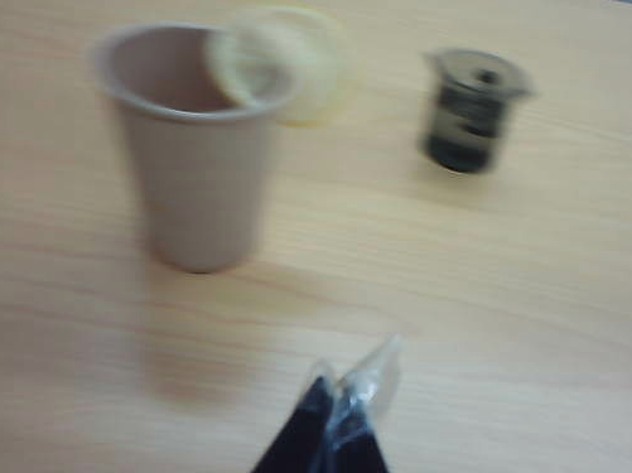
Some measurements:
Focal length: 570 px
Q1. How much does the wrist need to advance for the fingertips to be even with the beige cup located at 194,151 in mm?
A1. About 124 millimeters.

Q2. side-to-side offset of the beige cup located at 194,151 from fingertips
In mm, please.
A2. Left: 63 millimeters.

